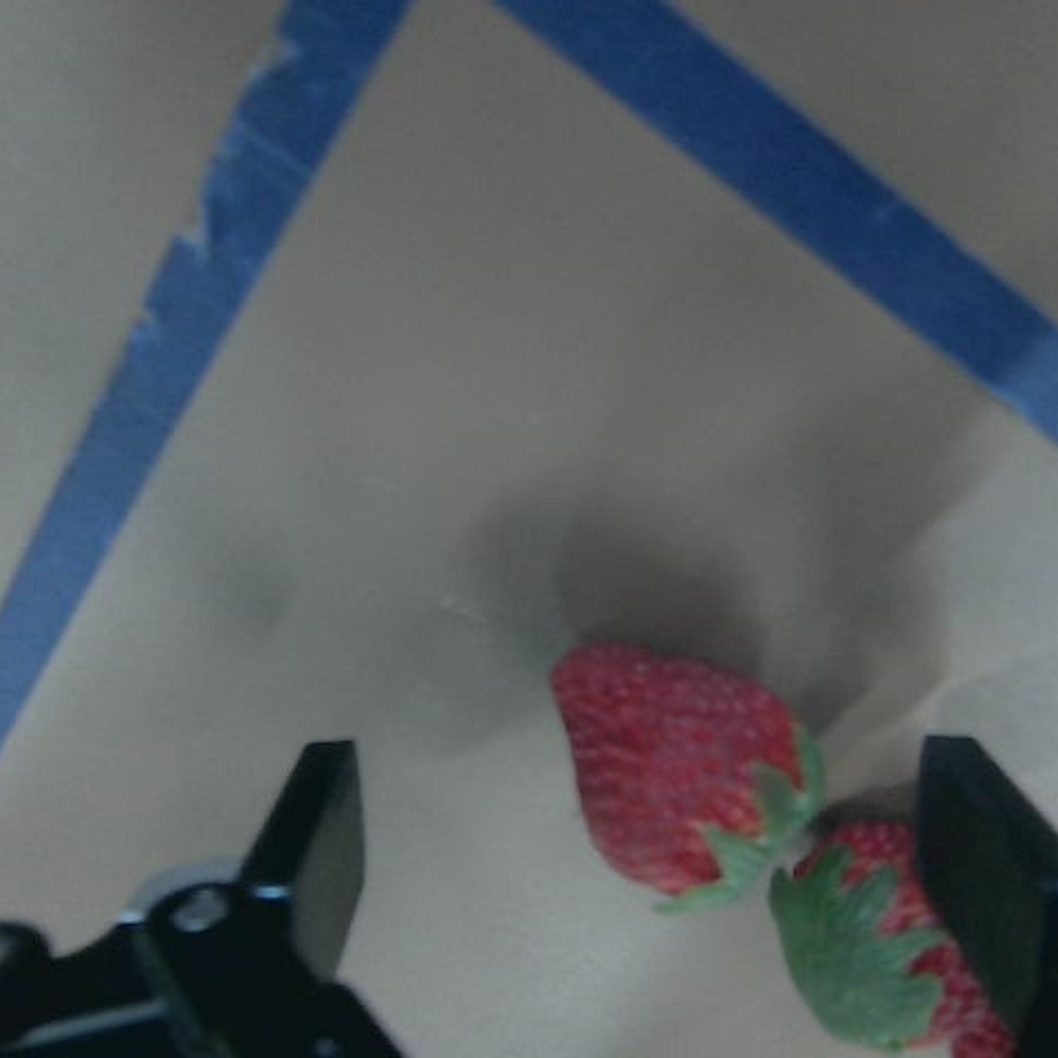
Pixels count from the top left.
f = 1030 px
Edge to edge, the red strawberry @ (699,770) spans 1.2 in.
